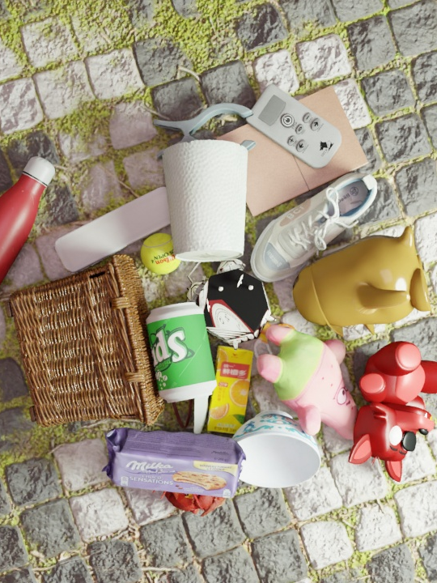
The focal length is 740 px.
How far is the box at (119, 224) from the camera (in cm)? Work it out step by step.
Opposite edges: (59, 258), (168, 204)
True span ≈ 19.4 cm
Span in pixels = √((168 − 59)² + (258 − 204)²) = 122 px
Depth = focal length × true span / span in pixels = 740 × 19.4 / 122 = 117.7 cm
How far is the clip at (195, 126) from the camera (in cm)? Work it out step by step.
Opposite edges: (153, 120), (255, 144)
True span ≈ 16.7 cm
Span in pixels = √((255 − 153)² + (144 − 120)²) = 105 px
Depth = focal length × true span / span in pixels = 740 × 16.7 / 105 = 117.7 cm
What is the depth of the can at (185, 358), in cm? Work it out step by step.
Opposite edges: (170, 305), (189, 399)
True span ≈ 14.5 cm
Span in pixels = √((189 − 170)² + (399 − 305)²) = 96 px
Depth = focal length × true span / span in pixels = 740 × 14.5 / 96 = 111.8 cm
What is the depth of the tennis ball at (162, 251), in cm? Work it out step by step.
Opposite edges: (151, 234), (166, 274)
True span ≈ 6.7 cm
Span in pixels = √((166 − 151)² + (274 − 234)²) = 43 px
Depth = focal length × true span / span in pixels = 740 × 6.7 / 43 = 115.3 cm
